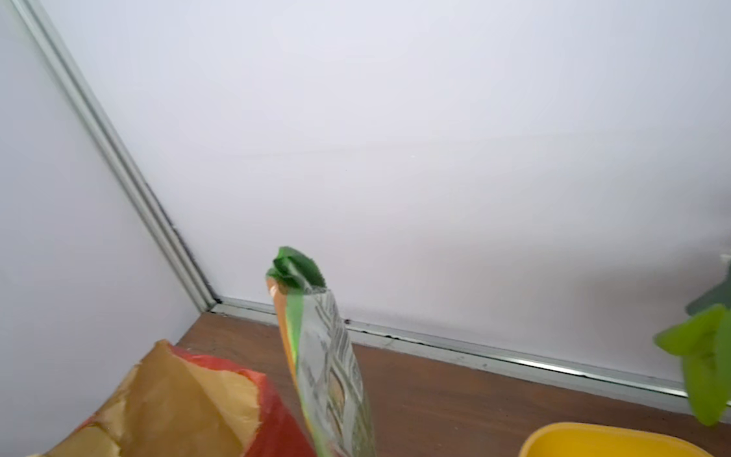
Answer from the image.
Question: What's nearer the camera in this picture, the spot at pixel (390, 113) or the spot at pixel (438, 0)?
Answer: The spot at pixel (438, 0).

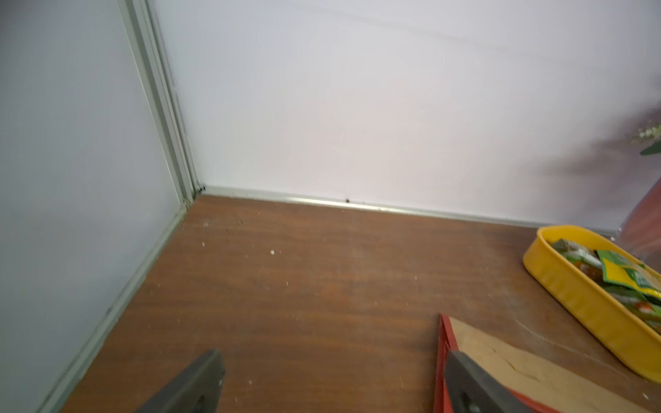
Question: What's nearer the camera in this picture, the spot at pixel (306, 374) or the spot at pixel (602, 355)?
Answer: The spot at pixel (306, 374).

